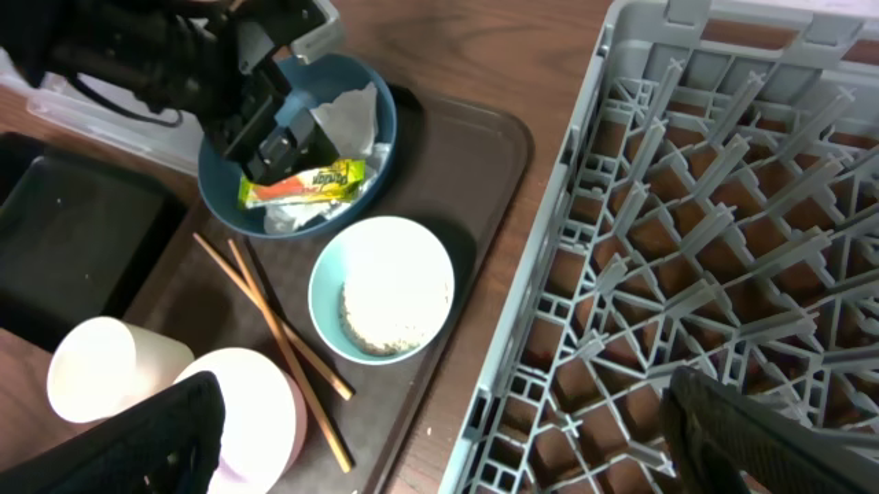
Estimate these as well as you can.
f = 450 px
the rice how wide
(in m)
0.093 m.
Find the distance between the dark-blue bowl @ <337, 74> and the white bowl @ <386, 246>. (in m)
0.196 m.
Looking at this photo, what's the depth of the dark-blue bowl @ <337, 74>? (in m)
0.455 m.
